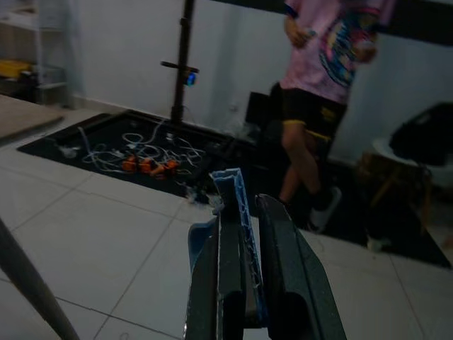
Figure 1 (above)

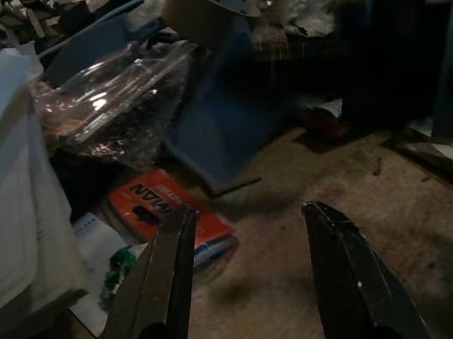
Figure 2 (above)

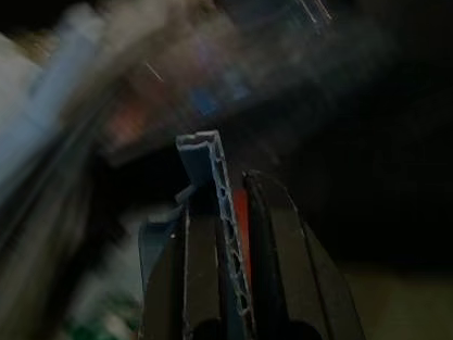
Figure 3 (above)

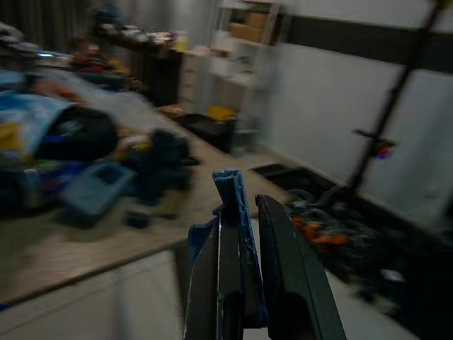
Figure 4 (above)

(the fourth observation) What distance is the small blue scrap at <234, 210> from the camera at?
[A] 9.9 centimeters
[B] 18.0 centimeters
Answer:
A
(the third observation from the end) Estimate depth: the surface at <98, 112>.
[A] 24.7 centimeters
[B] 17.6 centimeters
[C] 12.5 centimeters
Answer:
A
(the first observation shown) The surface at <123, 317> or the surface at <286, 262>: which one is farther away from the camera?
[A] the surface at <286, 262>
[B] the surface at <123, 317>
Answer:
B
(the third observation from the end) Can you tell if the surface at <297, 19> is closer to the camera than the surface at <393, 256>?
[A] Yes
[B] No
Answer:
B
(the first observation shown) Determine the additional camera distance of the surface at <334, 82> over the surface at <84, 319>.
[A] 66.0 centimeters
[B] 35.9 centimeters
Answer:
B
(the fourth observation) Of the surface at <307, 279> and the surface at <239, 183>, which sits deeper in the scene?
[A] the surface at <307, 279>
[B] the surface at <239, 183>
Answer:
B
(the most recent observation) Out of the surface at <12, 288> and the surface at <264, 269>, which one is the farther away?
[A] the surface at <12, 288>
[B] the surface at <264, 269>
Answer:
A
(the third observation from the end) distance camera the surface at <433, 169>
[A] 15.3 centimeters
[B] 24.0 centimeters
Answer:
B
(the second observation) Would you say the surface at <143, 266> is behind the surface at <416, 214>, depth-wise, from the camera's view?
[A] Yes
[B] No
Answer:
B
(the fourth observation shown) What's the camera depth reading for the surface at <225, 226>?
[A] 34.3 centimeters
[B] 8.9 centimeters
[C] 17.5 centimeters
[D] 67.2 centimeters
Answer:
B
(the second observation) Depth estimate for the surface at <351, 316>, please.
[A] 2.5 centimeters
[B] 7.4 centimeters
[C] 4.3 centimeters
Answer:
B
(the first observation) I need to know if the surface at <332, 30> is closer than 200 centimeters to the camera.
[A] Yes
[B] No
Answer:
A
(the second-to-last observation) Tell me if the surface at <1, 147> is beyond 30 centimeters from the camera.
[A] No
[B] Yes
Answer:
A
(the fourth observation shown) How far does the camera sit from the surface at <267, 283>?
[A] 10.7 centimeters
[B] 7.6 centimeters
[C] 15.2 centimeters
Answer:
B
